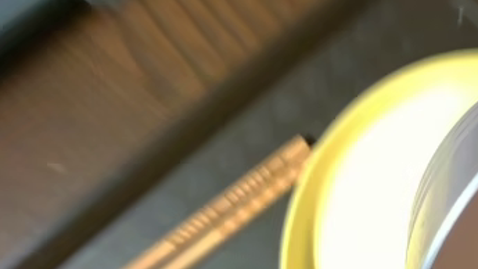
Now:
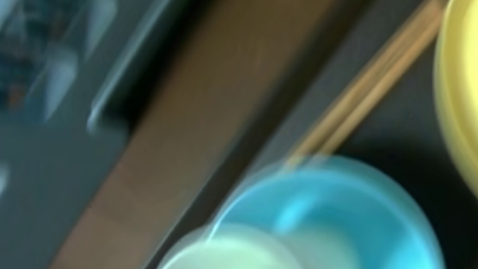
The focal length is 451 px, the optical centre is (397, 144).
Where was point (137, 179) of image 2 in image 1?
out of view
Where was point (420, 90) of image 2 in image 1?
[260, 252]
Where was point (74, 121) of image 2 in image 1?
out of view
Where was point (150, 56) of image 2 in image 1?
out of view
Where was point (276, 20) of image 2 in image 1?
[91, 129]
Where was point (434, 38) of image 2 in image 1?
[288, 191]
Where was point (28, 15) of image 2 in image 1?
out of view
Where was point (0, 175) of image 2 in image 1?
out of view
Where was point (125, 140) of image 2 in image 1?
out of view
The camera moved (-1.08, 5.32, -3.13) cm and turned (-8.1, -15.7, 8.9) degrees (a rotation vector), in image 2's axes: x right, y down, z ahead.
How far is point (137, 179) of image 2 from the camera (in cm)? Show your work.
In image 1: out of view, so can't triangulate
Depth ≈ 28.4 cm
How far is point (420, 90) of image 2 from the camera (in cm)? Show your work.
In image 1: (260, 252)
Lens distortion: small
With the camera's turn undone = (260, 252) rotated by (8.1, 15.7, -8.9) degrees = (401, 193)
Shift in y = 193 - 90 = 103 px
Pixels from centre = 193 - 144 = 49 px
Depth = (focal length · move down - pixels from centre · move ahead) / shift = (451 · 5.32 - 49 · (-3.13)) / 103 = (2399.32 - (-153.37)) / 103 = 2552.69 / 103 = 24.8 cm
